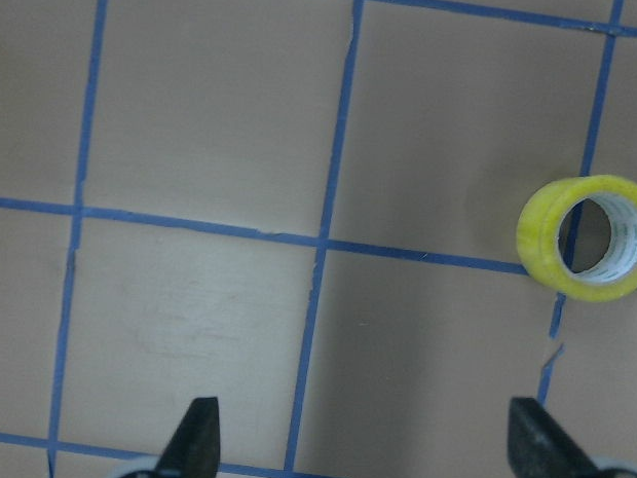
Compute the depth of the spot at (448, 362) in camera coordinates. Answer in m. 0.478
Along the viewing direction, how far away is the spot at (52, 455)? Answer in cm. 48.8
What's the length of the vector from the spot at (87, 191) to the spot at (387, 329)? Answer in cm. 32.4
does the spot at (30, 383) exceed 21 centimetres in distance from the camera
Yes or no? Yes.
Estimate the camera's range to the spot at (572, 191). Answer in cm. 41.5
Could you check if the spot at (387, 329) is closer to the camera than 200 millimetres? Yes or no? No.
